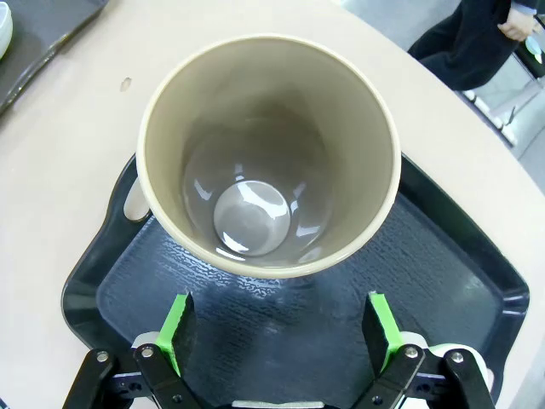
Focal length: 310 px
> Tell me the distance between the black tray at <443, 256> and the spot at pixel <64, 174>. Report lengths in mm. Number only.
369
> Estimate the distance from the camera to the spot at pixel <64, 174>. Report lengths in mm. Number only.
238
> Who's closer to the camera, the black tray at <443, 256> or the spot at pixel <66, 297>?
spot at pixel <66, 297>
> Tell me if the spot at pixel <310, 309> is nearer to the camera than 600 mm.
Yes.
> the depth at the spot at pixel <402, 181>, in mm? Number only.
267
> What's the depth to the spot at pixel <238, 314>, in mm? Number only.
237
> How far from the camera would you say the spot at pixel <152, 276> is, in mm? Number only.
233
> How much is the distance from the spot at pixel <137, 194> to the spot at pixel <152, 276>, in mm? Number only.
70
